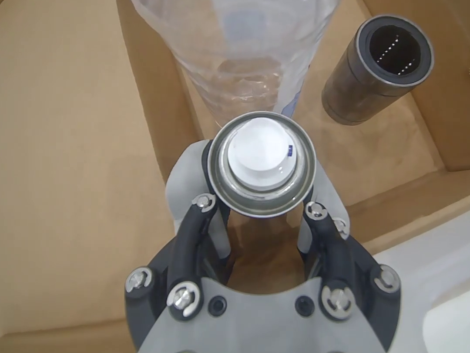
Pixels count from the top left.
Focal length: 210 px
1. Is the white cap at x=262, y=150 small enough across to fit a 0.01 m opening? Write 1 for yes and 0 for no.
0
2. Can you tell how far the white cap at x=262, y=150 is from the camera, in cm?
Its depth is about 8.5 cm.
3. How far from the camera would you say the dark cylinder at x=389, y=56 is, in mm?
134 mm from the camera.
